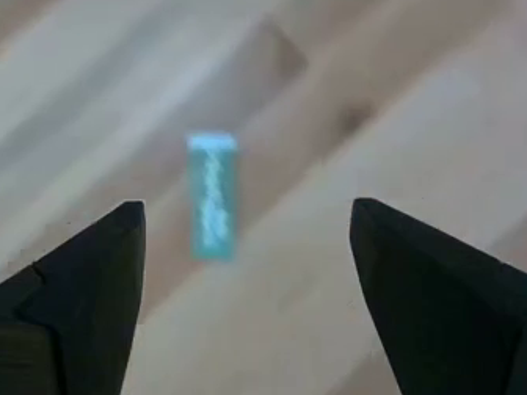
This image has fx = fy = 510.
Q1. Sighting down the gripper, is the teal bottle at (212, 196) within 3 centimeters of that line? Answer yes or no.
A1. No.

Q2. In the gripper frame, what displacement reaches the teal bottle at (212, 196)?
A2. 0.4 centimeters left / 6.9 centimeters down / 15.0 centimeters forward.

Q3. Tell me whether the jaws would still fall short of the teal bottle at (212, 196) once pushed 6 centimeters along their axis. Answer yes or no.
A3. Yes.

